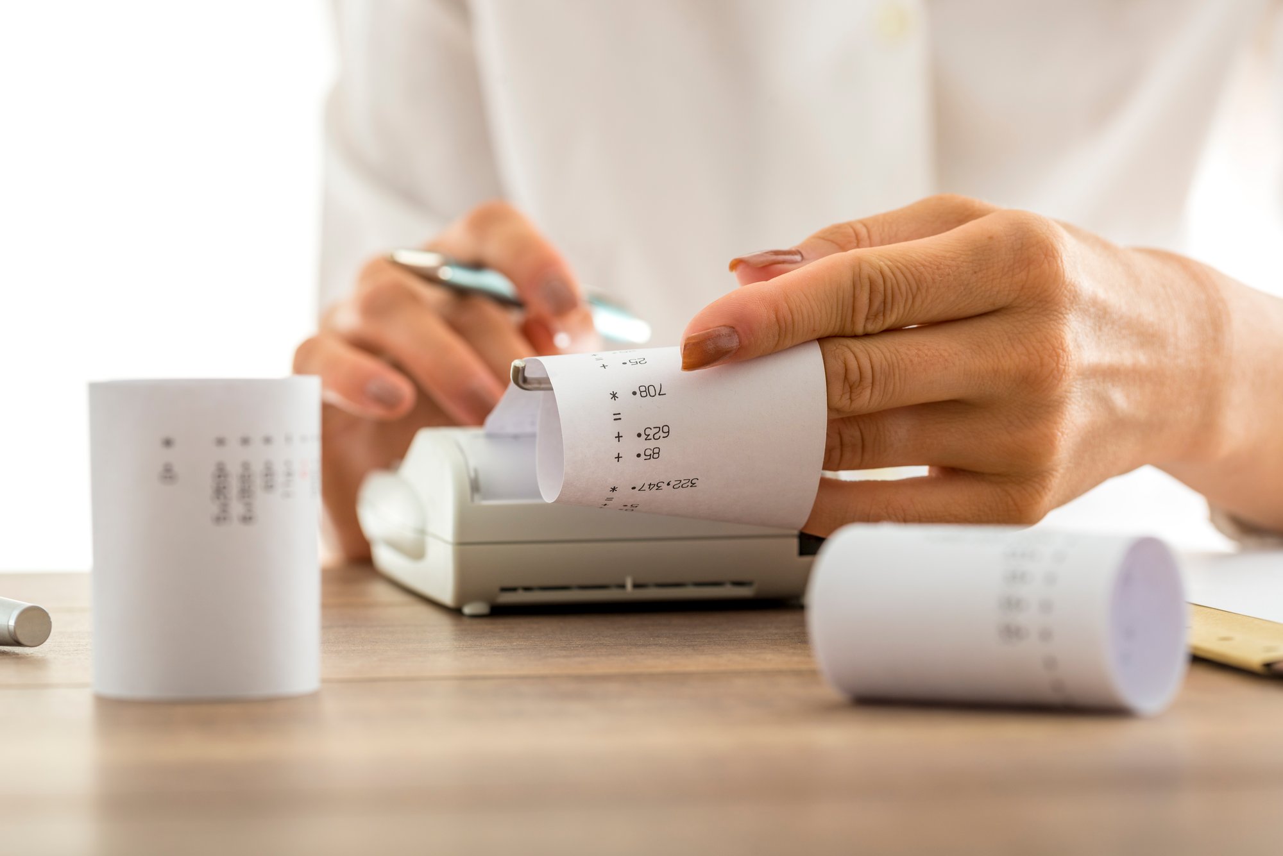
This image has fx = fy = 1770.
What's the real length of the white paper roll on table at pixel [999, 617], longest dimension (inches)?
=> Roughly 2.3 in
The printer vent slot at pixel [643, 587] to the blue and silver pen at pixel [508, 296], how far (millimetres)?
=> Roughly 146 mm
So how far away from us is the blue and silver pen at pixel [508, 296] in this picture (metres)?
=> Roughly 0.498 m
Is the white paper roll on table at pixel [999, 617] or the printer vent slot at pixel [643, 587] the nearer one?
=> The white paper roll on table
